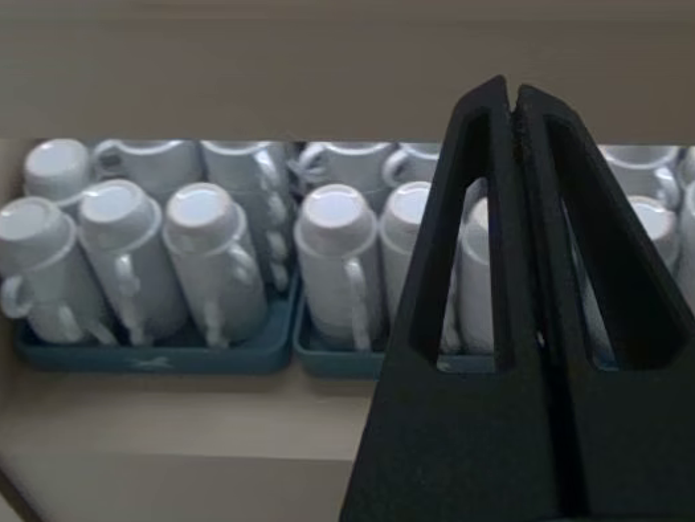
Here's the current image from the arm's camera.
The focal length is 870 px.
Q1. The cup at column 115, row 208 width? Give it in centimeters. Answer in a sentence.
A1. The span of the cup at column 115, row 208 from edge to edge is 6.6 cm.

Q2. From the camera, how far is the cup at column 115, row 208? Give it in centimeters. Answer in a sentence.
A2. Looking through the camera, the cup at column 115, row 208 is about 76.7 cm away.

